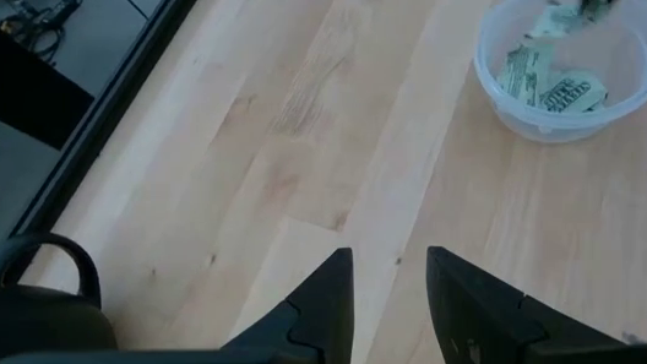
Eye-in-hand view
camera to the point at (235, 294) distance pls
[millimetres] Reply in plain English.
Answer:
The estimated depth of the point at (235, 294) from the camera is 281 mm.
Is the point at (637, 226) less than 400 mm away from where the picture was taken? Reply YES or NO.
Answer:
YES
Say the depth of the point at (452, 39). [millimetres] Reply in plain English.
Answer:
From the lens, the point at (452, 39) is about 316 mm away.
